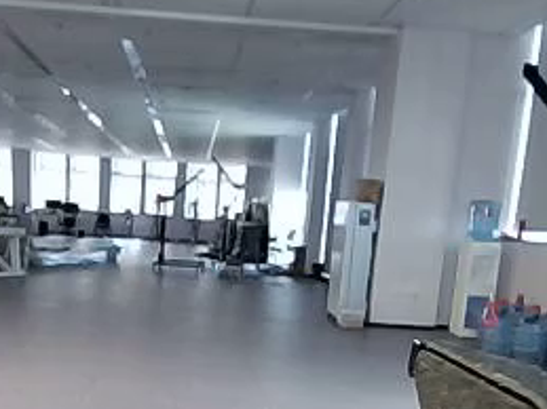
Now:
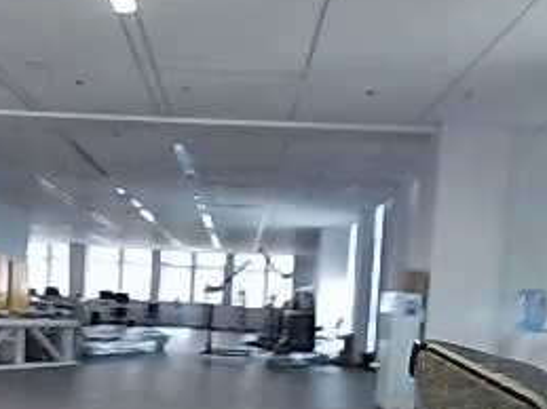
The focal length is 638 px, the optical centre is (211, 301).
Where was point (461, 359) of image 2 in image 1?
on the gripper
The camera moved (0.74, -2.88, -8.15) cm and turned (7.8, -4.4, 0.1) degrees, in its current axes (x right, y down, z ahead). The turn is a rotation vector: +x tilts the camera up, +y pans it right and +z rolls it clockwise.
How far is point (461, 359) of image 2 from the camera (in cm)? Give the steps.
Same point in image 1: it moves with the camera, so can't triangulate
Depth: about 8.5 cm
